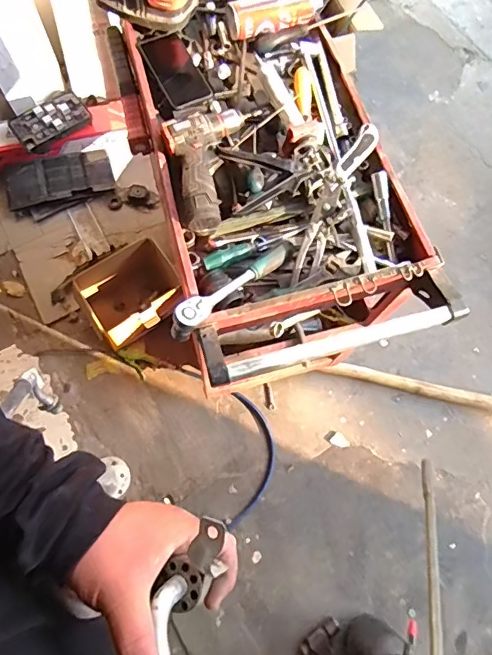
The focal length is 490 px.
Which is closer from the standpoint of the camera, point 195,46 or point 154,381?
point 195,46

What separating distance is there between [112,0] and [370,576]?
1430 mm

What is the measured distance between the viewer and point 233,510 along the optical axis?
1389mm

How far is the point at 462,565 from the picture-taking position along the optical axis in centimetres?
136.8

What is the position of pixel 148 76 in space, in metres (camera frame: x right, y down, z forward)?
(-0.173, -0.445, 0.814)

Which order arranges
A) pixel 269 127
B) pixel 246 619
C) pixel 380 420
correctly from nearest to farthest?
pixel 269 127 → pixel 246 619 → pixel 380 420

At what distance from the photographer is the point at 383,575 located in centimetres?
133.2

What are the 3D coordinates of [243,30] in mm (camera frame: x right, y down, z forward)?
(-4, -545, 834)

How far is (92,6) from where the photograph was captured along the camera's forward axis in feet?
4.608

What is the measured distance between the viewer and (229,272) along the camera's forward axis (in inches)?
30.80

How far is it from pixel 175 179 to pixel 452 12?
6.265 ft

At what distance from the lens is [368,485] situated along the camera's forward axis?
1.412 meters

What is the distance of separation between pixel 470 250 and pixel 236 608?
4.146 feet

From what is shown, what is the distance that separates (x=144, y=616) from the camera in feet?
1.193

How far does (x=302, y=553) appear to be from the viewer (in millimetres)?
1361

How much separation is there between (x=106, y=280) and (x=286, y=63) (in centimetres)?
83.7

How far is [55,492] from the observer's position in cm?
38.9

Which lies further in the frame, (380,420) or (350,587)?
(380,420)

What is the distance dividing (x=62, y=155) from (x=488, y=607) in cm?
177.2

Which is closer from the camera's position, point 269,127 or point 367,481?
point 269,127

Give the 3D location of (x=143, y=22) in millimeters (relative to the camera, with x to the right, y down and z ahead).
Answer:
(-194, -573, 851)

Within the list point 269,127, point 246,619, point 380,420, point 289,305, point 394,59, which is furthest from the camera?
point 394,59

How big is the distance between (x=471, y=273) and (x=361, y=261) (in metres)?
1.029
